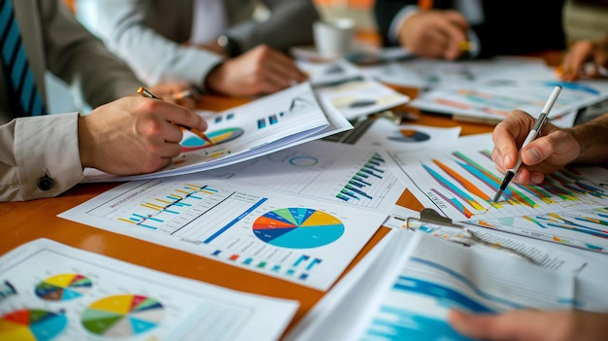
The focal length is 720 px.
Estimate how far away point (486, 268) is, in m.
0.573
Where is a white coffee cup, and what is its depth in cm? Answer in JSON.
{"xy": [333, 37], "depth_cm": 124.1}
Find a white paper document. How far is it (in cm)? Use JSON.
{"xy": [237, 226], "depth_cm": 63.3}
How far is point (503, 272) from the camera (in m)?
0.570
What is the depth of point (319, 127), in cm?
72.3
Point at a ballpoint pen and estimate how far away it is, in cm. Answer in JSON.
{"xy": [529, 139], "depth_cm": 70.8}
